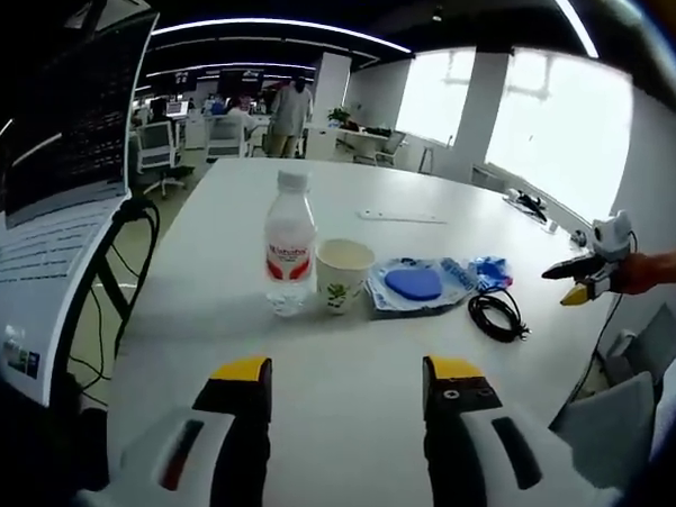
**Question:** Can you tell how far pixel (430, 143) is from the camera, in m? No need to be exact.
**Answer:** 3.39m

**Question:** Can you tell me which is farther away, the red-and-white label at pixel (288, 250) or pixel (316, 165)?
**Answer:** pixel (316, 165)

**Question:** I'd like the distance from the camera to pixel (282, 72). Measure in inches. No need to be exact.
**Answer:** 194in

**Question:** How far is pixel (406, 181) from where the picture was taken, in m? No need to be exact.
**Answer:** 0.99m

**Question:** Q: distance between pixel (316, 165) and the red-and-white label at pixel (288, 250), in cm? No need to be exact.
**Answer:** 82cm

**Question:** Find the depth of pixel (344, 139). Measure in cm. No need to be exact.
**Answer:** 393cm

